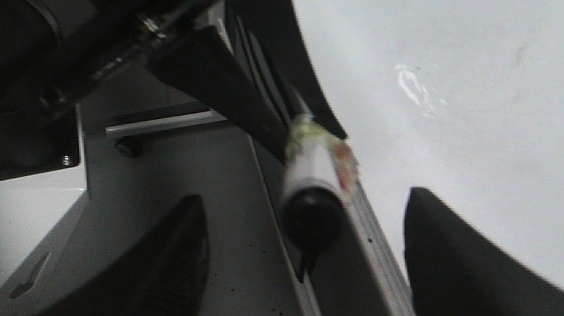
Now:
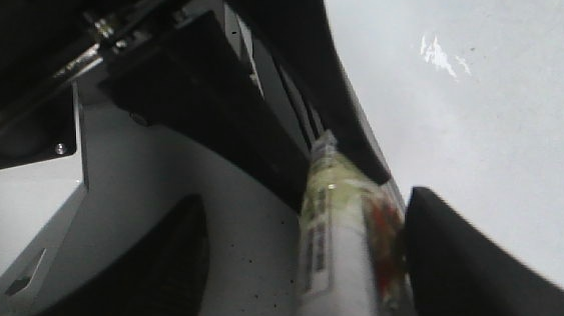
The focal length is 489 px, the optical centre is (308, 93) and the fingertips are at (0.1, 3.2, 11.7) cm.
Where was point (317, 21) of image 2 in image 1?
[290, 22]
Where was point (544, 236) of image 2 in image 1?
[477, 216]
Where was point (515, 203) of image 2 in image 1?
[454, 191]
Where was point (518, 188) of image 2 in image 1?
[455, 179]
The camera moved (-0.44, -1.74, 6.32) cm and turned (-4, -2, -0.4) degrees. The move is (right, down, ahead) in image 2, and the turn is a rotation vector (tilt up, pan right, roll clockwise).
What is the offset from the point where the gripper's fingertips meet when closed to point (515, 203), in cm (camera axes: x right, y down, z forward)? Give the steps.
Match in image 1: (454, 191)
Lens distortion: small
With the camera's turn undone = (454, 191) rotated by (4, 2, 0.4) degrees = (470, 158)
Shift in x = 470 - 515 = -45 px
Pixels from centre = 470 - 308 = 162 px
Depth = (focal length * move right - pixels from centre * move ahead) / shift = (489 * (-0.44) - 162 * 6.32) / (-45) = (-215.16 - 1023.84) / (-45) = -1239 / (-45) = 27.5 cm
Right of the camera = (x - centre x) * depth / focal length = (515 - 308) * 27.5 / 489 = 11.6 cm
Down from the camera = (y - centre y) * depth / focal length = (203 - 93) * 27.5 / 489 = 6.2 cm
From the fingertips = (right, down, depth) - fingertips = (11.6, 6.2, 27.5) - (0.1, 3.2, 11.7) = (11.5, 3.0, 15.8) cm
Between the fingers? no
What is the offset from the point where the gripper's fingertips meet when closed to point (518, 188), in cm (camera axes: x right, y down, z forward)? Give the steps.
Match in image 1: (455, 179)
Lens distortion: small
With the camera's turn undone = (455, 179) rotated by (4, 2, 0.4) degrees = (472, 146)
Shift in x = 472 - 518 = -46 px
Pixels from centre = 472 - 308 = 164 px
Depth = (focal length * move right - pixels from centre * move ahead) / shift = (489 * (-0.44) - 164 * 6.32) / (-46) = (-215.16 - 1036.48) / (-46) = -1251.64 / (-46) = 27.2 cm
Right of the camera = (x - centre x) * depth / focal length = (518 - 308) * 27.2 / 489 = 11.7 cm
Down from the camera = (y - centre y) * depth / focal length = (188 - 93) * 27.2 / 489 = 5.3 cm
From the fingertips = (right, down, depth) - fingertips = (11.7, 5.3, 27.2) - (0.1, 3.2, 11.7) = (11.6, 2.1, 15.5) cm
Between the fingers? no
